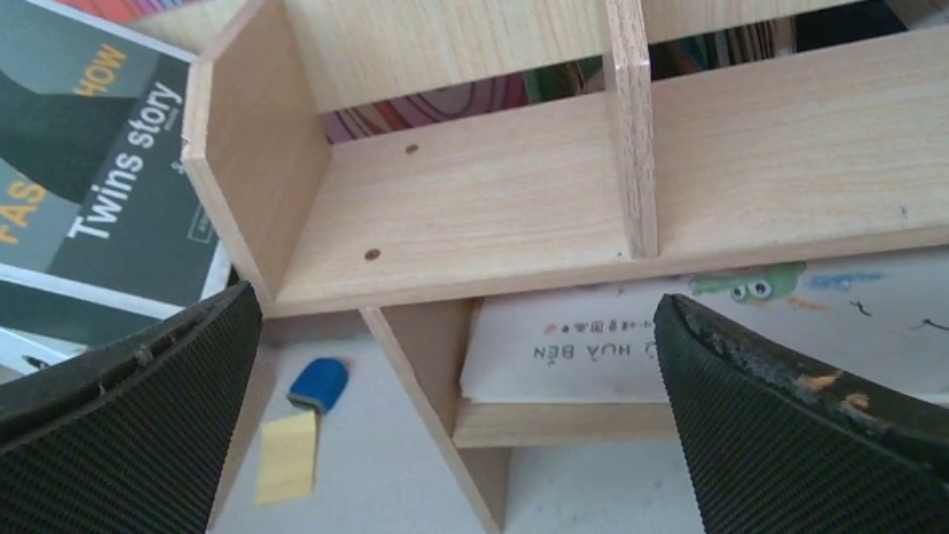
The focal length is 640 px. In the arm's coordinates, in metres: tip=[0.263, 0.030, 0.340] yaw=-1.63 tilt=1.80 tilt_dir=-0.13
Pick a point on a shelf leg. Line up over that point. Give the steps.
Shelf leg: pixel (424, 335)
Spot straight below the gripper: (538, 495)
Error right in the picture ≈ -0.065 m
Error up in the picture ≈ 0.137 m
Picture right, in the arm's axes = (cos(yaw), sin(yaw)) = (cos(-1.63), sin(-1.63)) = (-0.059, -0.998)
Picture up, in the arm's axes = (-sin(yaw), cos(yaw)) = (0.998, -0.059)
Move = error right × picture right + error up × picture up = -0.065 × (-0.059, -0.998) + 0.137 × (0.998, -0.059) = (0.141, 0.057) m
Target = tip + move = (0.263, 0.030) + (0.141, 0.057) = (0.404, 0.087) m
Distance to move = √(0.141² + 0.057²) = 0.152 m
Lined up to begin with (within 0.02 m)? 0.152 ≥ 0.02, so no
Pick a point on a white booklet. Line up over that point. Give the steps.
White booklet: pixel (887, 318)
Spot straight below the gripper: (538, 495)
Error right in the picture ≈ 0.173 m
Error up in the picture ≈ 0.125 m
Picture right, in the arm's axes = (cos(yaw), sin(yaw)) = (cos(-1.63), sin(-1.63)) = (-0.059, -0.998)
Picture up, in the arm's axes = (-sin(yaw), cos(yaw)) = (0.998, -0.059)
Move = error right × picture right + error up × picture up = 0.173 × (-0.059, -0.998) + 0.125 × (0.998, -0.059) = (0.115, -0.180) m
Target = tip + move = (0.263, 0.030) + (0.115, -0.180) = (0.378, -0.150) m
Distance to move = √(0.115² + (-0.180)²) = 0.214 m
Lined up to begin with (within 0.02 m)? 0.214 ≥ 0.02, so no
